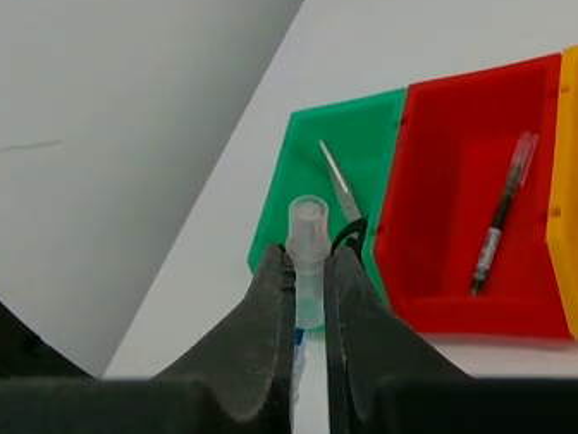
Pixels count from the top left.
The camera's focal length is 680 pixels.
* **the spot at (x=525, y=83) depth value:** 18.1 inches.
* **Distance (the spot at (x=396, y=140), the spot at (x=547, y=252)):** 6.0 inches.
* **d(the spot at (x=394, y=365), the spot at (x=525, y=83)):** 16.6 inches.
* **the spot at (x=396, y=140) depth (from camera):** 19.4 inches.
* **the spot at (x=547, y=252) depth (from camera):** 15.0 inches.
* **greater camera distance (the spot at (x=437, y=316), the spot at (x=394, y=365)):** The spot at (x=437, y=316).
